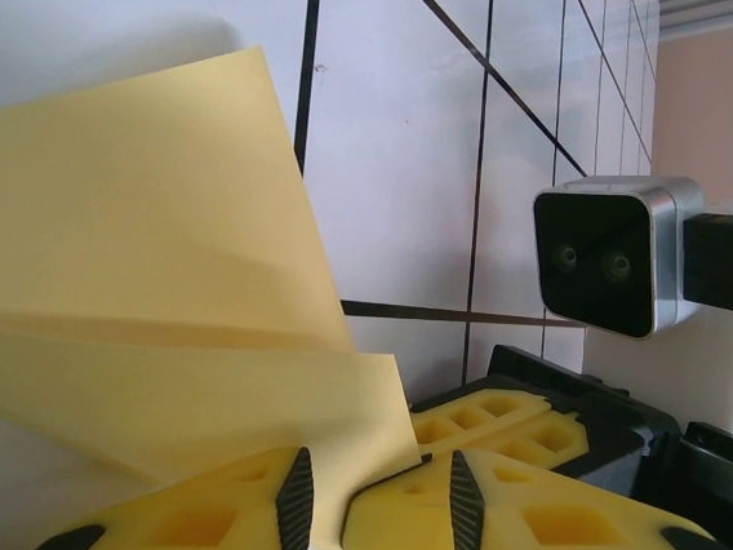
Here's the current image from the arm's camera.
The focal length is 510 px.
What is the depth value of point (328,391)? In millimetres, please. 107 millimetres
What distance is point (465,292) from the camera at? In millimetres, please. 194 millimetres
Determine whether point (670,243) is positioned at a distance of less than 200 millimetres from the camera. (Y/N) Y
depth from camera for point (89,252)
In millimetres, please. 80 millimetres
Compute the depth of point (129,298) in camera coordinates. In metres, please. 0.084 metres
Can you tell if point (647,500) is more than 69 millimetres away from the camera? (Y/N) Y
